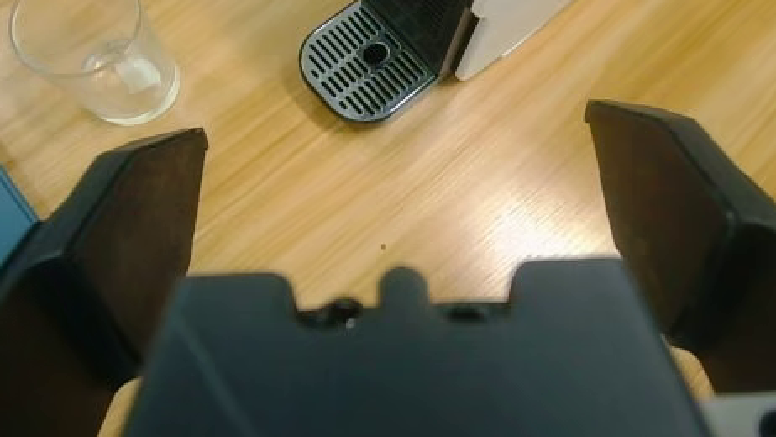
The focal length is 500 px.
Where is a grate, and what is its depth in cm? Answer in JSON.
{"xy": [360, 66], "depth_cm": 35.6}
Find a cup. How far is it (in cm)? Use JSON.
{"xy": [83, 32], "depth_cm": 33.4}
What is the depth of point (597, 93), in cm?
39.5
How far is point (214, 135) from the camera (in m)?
0.357
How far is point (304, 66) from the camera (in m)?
0.350
